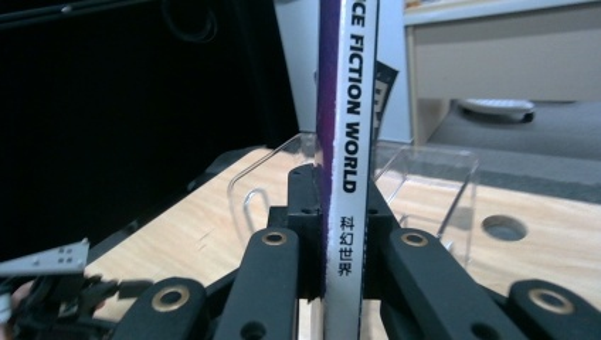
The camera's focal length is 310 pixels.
Between the spot at (x=442, y=115) and the spot at (x=234, y=262), the one lying at greater depth is the spot at (x=442, y=115).
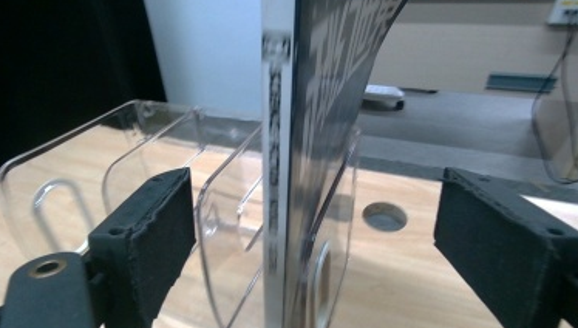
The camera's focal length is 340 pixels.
Between the spot at (x=411, y=220) and the spot at (x=56, y=96), the one lying at greater depth is the spot at (x=56, y=96).
